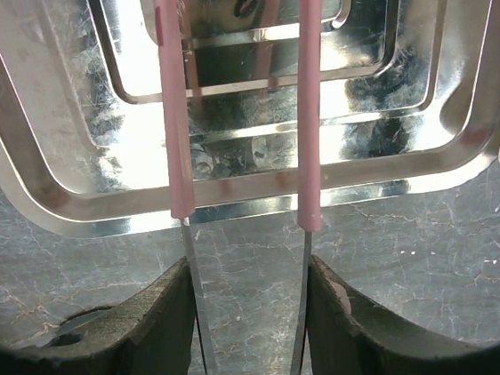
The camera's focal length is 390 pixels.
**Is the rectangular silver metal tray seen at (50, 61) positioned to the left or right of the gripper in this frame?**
Left, that's it.

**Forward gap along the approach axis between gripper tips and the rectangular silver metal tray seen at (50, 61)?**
About 80 mm, forward only.

